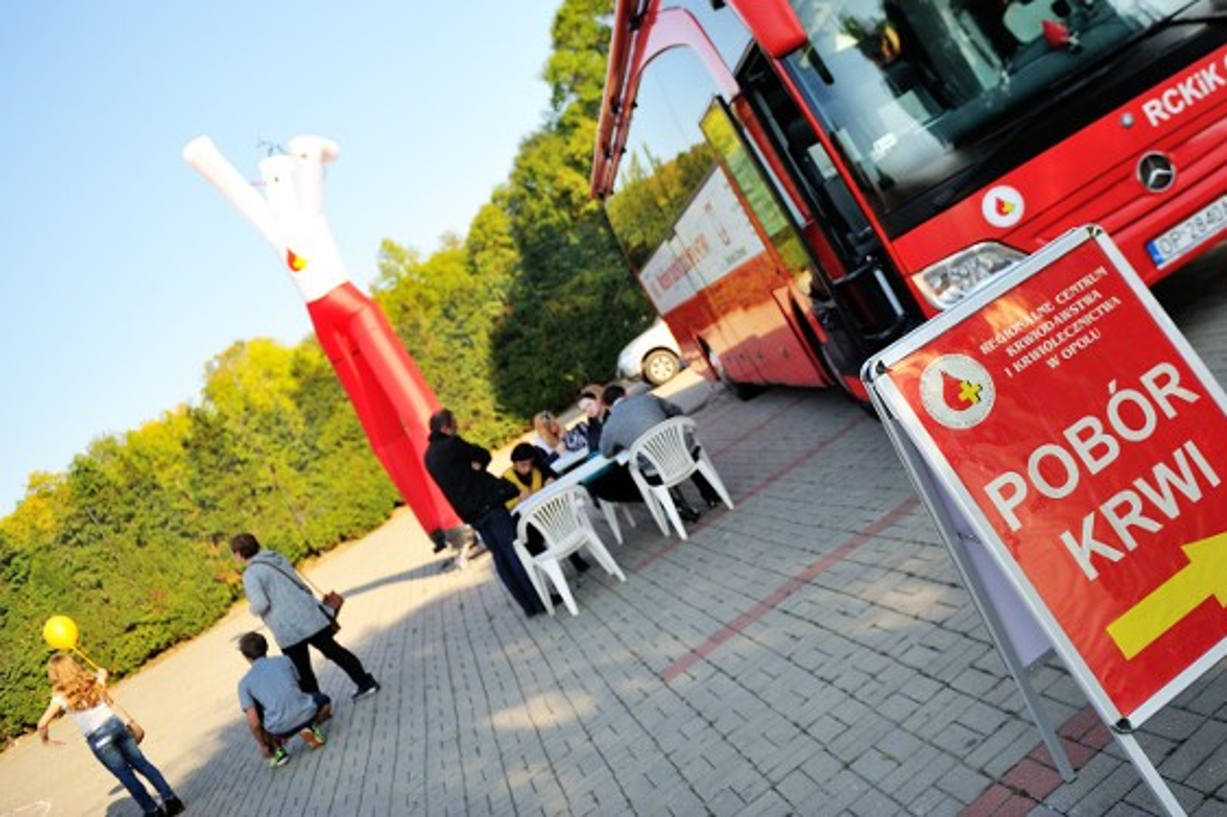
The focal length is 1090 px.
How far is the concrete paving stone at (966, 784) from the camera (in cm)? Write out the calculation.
Opposite edges: (948, 805), (985, 770)
Physical size ≈ 18.3 cm
Apparent size = √((985 − 948)² + (805 − 770)²) = 51 px
Distance from the camera = focal length × physical size ÷ apparent size = 1090 × 18.3 ÷ 51 = 391.1 cm
